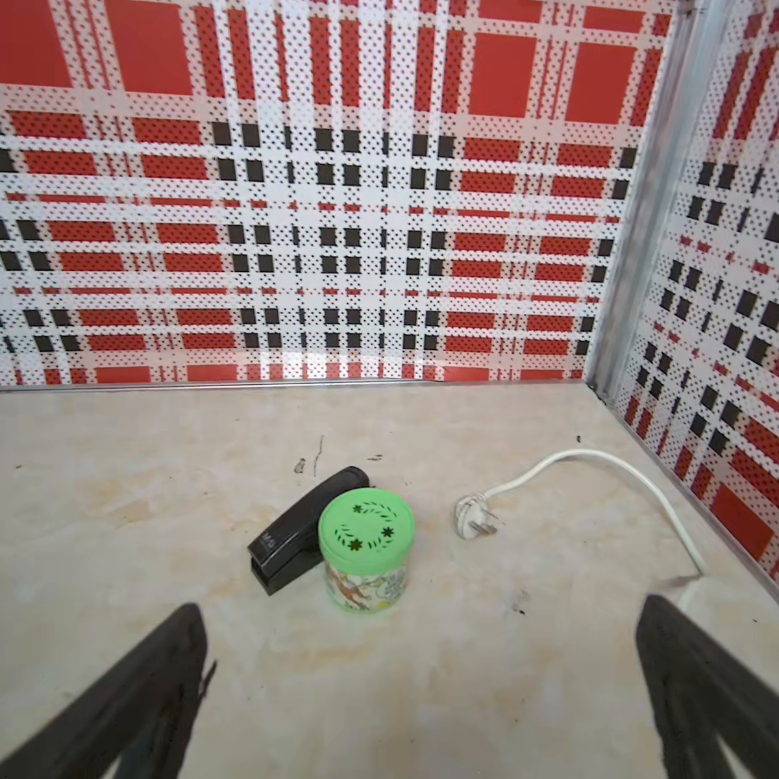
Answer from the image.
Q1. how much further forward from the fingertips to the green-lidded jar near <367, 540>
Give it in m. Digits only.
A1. 0.161

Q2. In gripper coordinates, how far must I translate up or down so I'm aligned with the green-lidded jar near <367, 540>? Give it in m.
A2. down 0.141

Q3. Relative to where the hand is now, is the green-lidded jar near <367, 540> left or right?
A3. left

